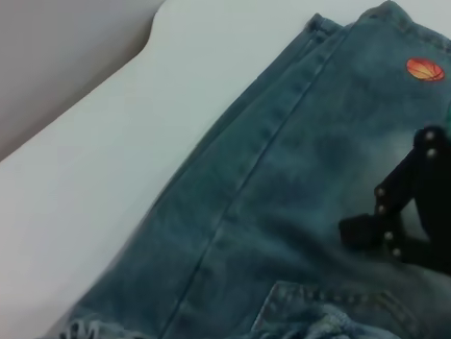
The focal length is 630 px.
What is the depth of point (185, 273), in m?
0.377
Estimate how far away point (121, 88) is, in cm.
46.8
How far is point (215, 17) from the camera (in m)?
0.520
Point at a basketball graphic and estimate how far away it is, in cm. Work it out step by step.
Pixel: (423, 69)
Endpoints: (407, 69), (442, 69)
Size in the image = 442 - 407 = 35 px
Actual size ≈ 2.7 cm
Depth = focal length * actual size / size in the image = 630 * 2.7 / 35 = 48.6 cm
